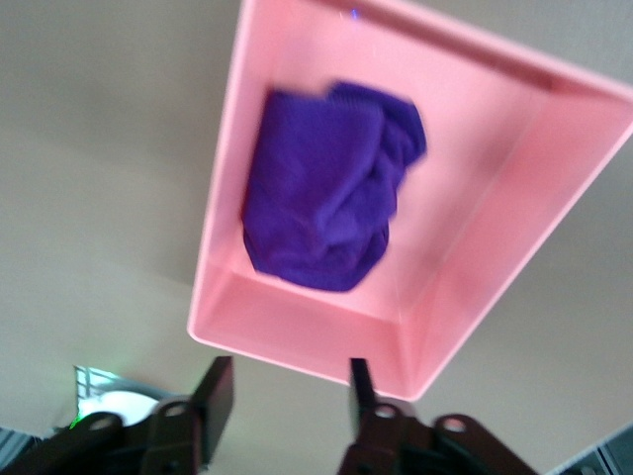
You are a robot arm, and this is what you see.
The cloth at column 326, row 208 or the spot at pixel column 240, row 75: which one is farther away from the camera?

the cloth at column 326, row 208

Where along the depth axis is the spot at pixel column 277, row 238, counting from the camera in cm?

40.2 centimeters

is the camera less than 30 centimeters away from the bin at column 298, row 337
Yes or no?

no

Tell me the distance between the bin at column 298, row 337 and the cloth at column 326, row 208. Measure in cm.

15.6 centimeters

